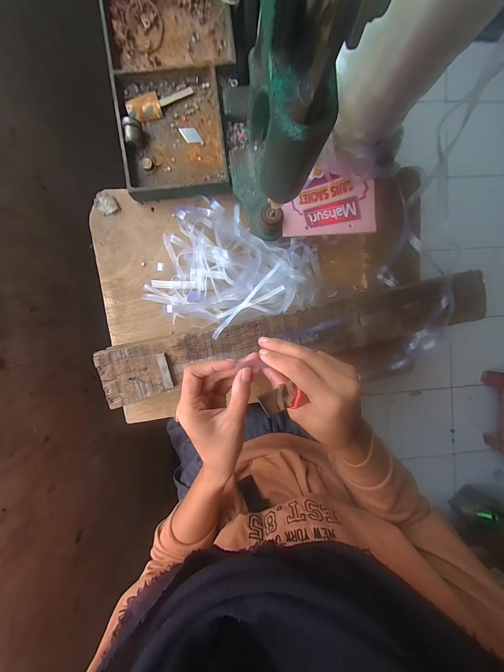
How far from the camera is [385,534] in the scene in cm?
24.2

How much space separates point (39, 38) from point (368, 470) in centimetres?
79.3

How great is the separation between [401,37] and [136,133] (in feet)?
0.928

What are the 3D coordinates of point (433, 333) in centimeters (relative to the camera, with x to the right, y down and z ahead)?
(80.6, -1.0, 106.9)

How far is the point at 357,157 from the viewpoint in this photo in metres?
0.293

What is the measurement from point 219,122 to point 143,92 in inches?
4.05

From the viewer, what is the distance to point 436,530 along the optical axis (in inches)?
9.95

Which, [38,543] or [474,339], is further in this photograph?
[474,339]

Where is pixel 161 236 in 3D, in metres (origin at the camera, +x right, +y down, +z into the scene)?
(-0.124, -0.136, 0.329)

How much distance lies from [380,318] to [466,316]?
12.1 cm

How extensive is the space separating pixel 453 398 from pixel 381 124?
118.0 centimetres

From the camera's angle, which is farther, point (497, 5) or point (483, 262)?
point (483, 262)

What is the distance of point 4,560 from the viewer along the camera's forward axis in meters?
0.283

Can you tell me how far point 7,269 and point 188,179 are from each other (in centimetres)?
26.7

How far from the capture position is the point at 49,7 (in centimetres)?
40.3

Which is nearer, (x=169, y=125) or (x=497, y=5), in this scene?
(x=497, y=5)

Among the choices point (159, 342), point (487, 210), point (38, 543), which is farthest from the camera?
point (487, 210)

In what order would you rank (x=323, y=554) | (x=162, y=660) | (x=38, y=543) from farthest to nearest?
(x=38, y=543) > (x=323, y=554) > (x=162, y=660)

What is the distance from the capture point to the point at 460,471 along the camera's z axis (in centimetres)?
101.5

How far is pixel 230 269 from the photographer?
12.39 inches

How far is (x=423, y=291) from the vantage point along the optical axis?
31.8 centimetres

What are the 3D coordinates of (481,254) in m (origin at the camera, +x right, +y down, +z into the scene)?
(1.073, -0.381, 1.124)

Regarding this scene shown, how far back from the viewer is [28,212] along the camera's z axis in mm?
360
